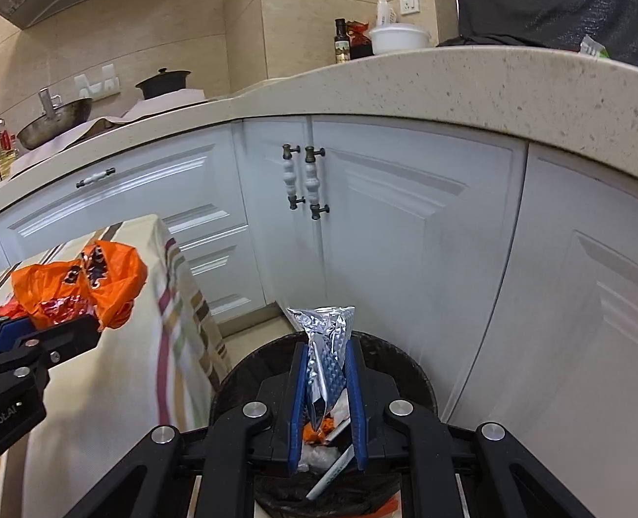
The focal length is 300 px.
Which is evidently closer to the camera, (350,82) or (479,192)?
(479,192)

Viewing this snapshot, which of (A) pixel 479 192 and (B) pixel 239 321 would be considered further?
(B) pixel 239 321

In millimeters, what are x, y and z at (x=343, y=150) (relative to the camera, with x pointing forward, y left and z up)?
(379, -31, 143)

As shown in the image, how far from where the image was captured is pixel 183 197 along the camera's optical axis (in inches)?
29.26

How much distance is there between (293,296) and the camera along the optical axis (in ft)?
2.64

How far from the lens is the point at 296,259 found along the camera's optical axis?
0.68 metres

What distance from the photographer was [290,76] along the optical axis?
2.602 ft

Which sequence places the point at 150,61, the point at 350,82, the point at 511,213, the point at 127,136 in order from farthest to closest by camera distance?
the point at 150,61, the point at 127,136, the point at 350,82, the point at 511,213

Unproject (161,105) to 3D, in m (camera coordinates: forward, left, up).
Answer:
(0.710, 0.462, 0.457)

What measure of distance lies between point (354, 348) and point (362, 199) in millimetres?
293

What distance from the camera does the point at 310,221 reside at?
539 mm

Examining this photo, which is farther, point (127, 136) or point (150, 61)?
point (150, 61)

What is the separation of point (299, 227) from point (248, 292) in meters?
0.47

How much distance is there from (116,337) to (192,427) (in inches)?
3.97

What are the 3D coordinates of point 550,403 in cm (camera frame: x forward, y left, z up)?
(18.7, -20.9, -12.7)

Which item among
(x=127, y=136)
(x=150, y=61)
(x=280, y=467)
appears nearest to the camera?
(x=280, y=467)

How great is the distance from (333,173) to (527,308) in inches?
12.32

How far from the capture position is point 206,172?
2.457 feet

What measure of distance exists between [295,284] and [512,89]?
0.66 m

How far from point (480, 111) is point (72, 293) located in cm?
26.5

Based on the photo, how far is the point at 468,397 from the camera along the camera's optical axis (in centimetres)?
29.5

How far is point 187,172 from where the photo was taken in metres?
0.72

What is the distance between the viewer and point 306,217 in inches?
21.59
